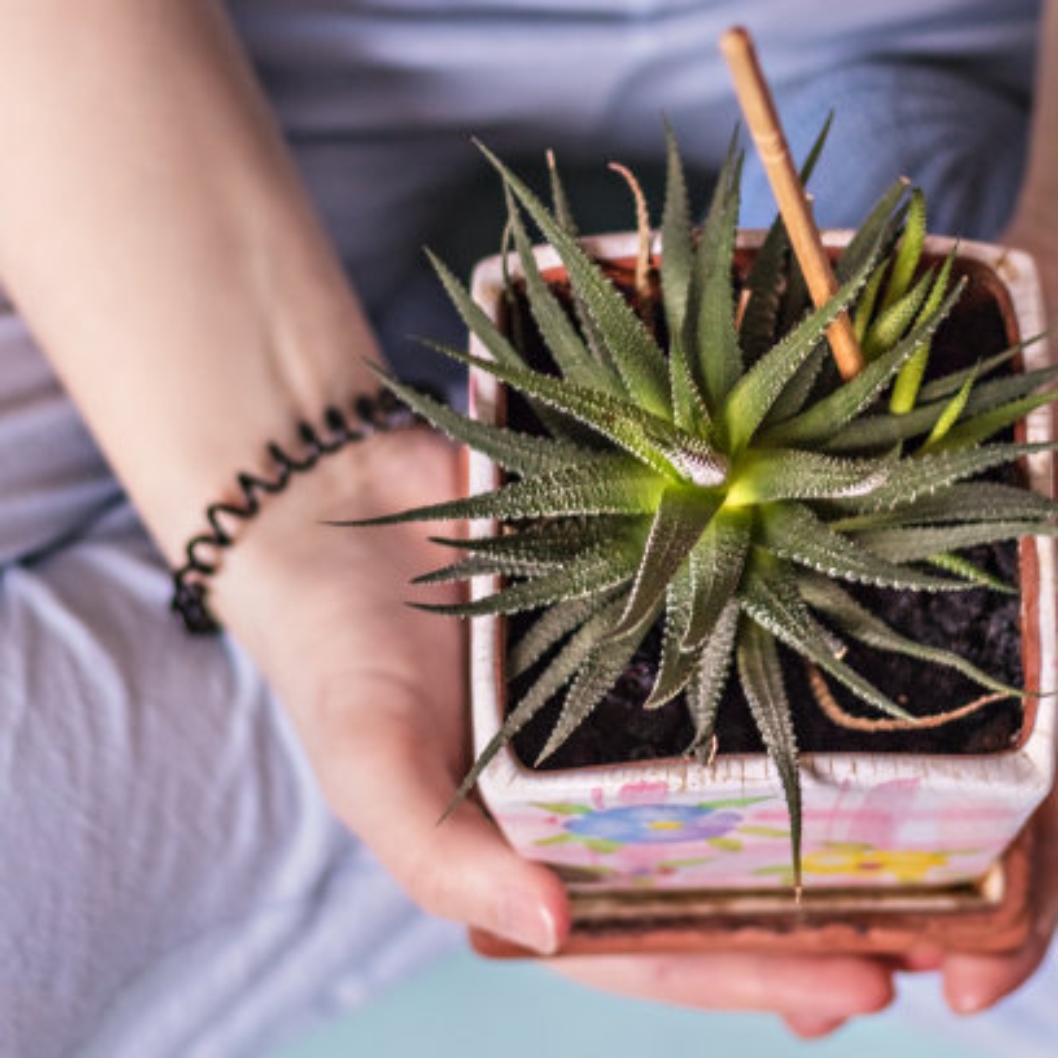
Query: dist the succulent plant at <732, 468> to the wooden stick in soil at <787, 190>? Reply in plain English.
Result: distance from the succulent plant at <732, 468> to the wooden stick in soil at <787, 190> is roughly 4.9 cm
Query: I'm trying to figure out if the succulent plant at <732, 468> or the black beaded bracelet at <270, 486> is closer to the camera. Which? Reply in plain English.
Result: Between the black beaded bracelet at <270, 486> and the succulent plant at <732, 468>, the nearer to the camera turns out to be the succulent plant.
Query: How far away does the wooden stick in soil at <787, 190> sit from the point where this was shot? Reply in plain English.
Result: The wooden stick in soil at <787, 190> appears at a camera distance of 29.0 cm.
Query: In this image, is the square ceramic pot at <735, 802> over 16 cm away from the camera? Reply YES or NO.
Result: YES
